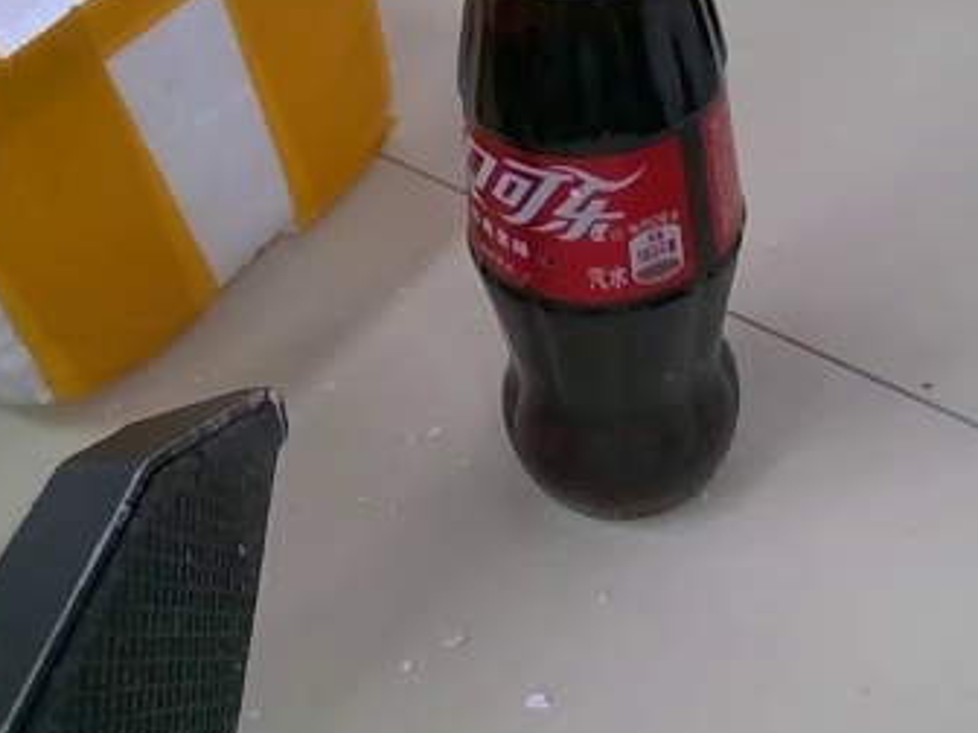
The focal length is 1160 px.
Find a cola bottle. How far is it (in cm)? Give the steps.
Location: (609, 210)
Edge pixels: (464, 93), (723, 79)
Span in pixels = sqrt((723 - 464)^2 + (93 - 79)^2) = 259 px
True span ≈ 4.6 cm
Distance = focal length * true span / span in pixels = 1160 * 4.6 / 259 = 20.6 cm
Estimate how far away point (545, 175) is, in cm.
20.3
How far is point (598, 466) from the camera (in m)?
0.259
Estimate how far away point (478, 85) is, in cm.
20.5
